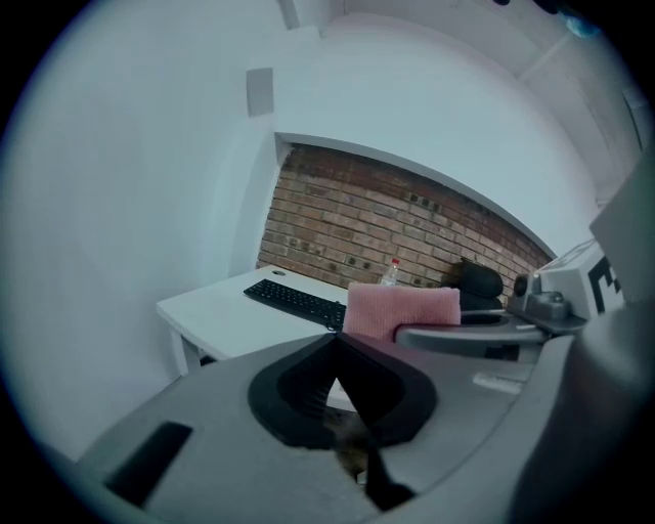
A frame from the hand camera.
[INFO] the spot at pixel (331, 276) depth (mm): 800
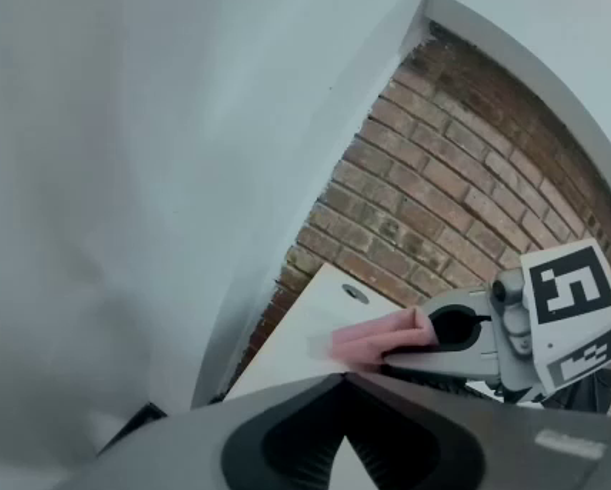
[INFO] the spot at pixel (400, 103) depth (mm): 445
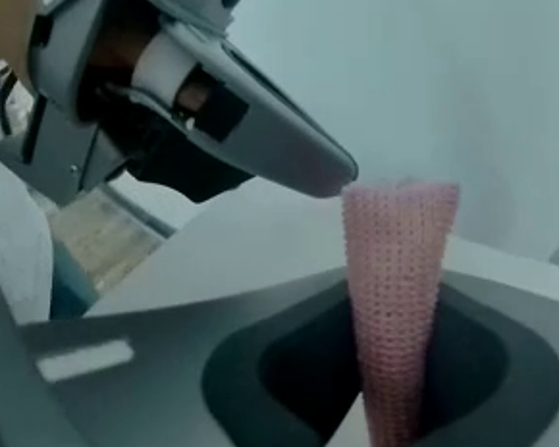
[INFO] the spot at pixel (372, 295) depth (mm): 78
